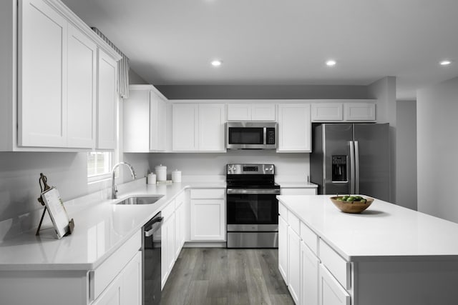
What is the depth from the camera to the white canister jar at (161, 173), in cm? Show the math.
Edges: (160, 164), (160, 181)
Actual size parallel to the image plane: about 25.3 cm
Size in pixels = 181 - 164 = 17 px
Focal length: about 300 px
Distance from the camera = focal length * actual size / size in pixels = 300 * 25.3 / 17 = 446.5 cm
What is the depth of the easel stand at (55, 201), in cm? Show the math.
Edges: (41, 172), (38, 235)
Actual size parallel to the image plane: about 35.4 cm
Size in pixels = sqrt((41 - 38)^2 + (235 - 172)^2) = 63 px
Distance from the camera = focal length * actual size / size in pixels = 300 * 35.4 / 63 = 168.6 cm
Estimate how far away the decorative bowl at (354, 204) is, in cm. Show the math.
Edges: (330, 199), (373, 200)
Actual size parallel to the image plane: about 31.4 cm
Size in pixels = sqrt((373 - 330)^2 + (200 - 199)^2) = 43 px
Distance from the camera = focal length * actual size / size in pixels = 300 * 31.4 / 43 = 219.1 cm
